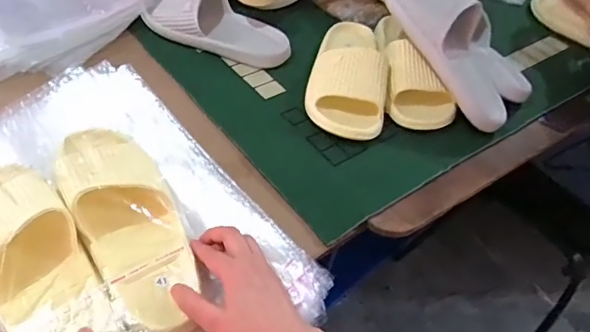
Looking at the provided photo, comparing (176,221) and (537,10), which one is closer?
(176,221)

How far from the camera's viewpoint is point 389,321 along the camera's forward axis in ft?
4.482

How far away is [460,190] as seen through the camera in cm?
64.5

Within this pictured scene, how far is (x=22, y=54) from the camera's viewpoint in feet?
2.358

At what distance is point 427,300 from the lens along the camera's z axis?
1414 mm

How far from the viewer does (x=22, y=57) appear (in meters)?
0.717

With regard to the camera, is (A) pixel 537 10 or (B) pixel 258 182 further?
(A) pixel 537 10

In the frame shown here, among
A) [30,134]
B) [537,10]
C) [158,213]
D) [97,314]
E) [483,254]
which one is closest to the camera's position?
[97,314]

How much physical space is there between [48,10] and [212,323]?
0.662 m

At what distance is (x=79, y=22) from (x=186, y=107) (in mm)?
250

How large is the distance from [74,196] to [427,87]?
50.6 centimetres

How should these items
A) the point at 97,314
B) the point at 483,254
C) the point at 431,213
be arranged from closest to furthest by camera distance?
the point at 97,314 < the point at 431,213 < the point at 483,254

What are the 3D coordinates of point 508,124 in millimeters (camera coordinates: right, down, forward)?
(312, -59, 742)

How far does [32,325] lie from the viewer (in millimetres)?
405

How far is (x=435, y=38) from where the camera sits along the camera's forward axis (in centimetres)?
70.2

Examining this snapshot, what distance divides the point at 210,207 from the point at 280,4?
495 mm

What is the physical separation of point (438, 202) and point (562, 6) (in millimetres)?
592

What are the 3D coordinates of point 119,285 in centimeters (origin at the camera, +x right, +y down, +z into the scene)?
(-17.2, 11.7, 44.2)

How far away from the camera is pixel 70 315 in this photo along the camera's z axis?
416mm

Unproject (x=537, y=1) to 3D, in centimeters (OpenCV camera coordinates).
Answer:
(48.0, -32.5, 103.1)

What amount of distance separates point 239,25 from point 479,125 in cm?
40.9

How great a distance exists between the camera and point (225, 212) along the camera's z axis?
532 mm
